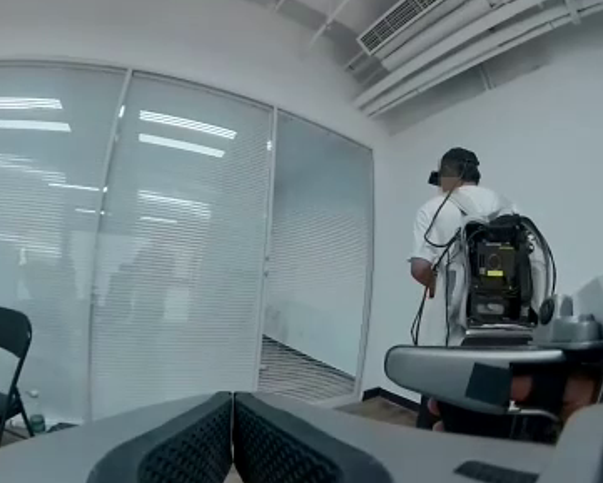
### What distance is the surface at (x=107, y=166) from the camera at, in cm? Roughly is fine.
121cm

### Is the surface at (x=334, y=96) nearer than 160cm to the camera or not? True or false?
False

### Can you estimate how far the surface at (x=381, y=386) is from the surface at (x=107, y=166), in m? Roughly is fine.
2.97m

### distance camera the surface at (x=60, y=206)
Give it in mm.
1025mm

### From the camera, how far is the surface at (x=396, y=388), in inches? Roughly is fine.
87in

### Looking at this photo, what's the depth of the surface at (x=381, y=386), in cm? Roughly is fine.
233cm

